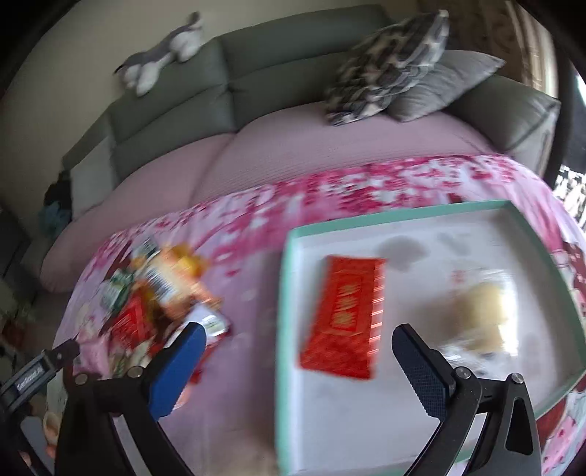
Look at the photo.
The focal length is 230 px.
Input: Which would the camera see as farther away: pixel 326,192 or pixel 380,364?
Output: pixel 326,192
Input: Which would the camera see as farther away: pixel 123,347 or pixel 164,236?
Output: pixel 164,236
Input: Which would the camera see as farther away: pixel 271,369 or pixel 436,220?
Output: pixel 436,220
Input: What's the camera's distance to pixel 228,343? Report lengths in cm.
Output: about 20.3 cm
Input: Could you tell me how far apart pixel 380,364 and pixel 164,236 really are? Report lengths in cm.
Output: about 38.6 cm
